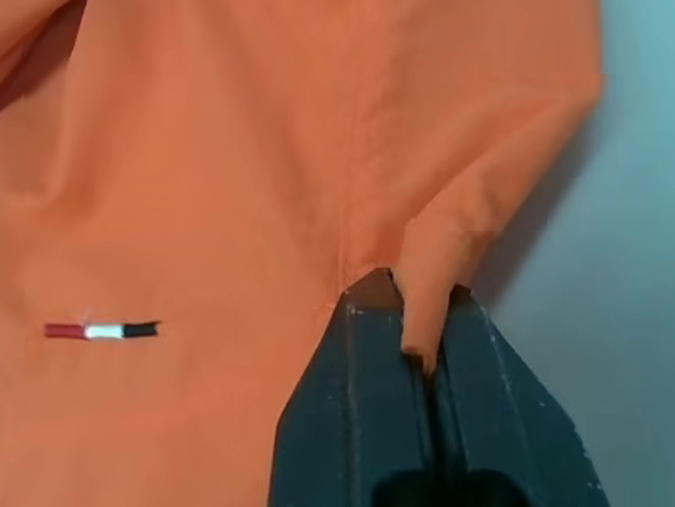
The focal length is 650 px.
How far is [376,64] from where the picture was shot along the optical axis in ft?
0.411

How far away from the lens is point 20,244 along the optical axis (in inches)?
7.27

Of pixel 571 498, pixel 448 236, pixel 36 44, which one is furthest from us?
pixel 36 44

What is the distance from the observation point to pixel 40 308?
17.4 cm

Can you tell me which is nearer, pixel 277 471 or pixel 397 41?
pixel 277 471

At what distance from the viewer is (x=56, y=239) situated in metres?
0.181

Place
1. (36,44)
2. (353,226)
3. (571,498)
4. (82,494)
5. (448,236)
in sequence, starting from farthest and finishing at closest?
(36,44)
(82,494)
(353,226)
(448,236)
(571,498)

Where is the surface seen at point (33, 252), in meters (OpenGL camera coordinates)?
(-0.085, 0.000, -0.182)

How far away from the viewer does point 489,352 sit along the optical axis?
70 mm

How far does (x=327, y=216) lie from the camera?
12.5cm

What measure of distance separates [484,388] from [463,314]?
1.2 centimetres

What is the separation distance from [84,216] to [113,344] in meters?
0.042

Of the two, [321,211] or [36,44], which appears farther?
[36,44]

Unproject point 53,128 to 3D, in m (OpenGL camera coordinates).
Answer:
(-0.087, 0.038, -0.198)

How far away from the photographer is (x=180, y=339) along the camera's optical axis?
0.147 meters

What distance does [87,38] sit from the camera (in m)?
0.194

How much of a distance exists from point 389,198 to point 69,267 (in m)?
0.104

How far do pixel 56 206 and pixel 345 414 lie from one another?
14.7cm

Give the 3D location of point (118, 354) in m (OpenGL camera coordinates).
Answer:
(-0.053, -0.024, -0.158)

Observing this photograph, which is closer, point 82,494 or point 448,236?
point 448,236

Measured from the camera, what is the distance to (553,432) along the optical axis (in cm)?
6.4
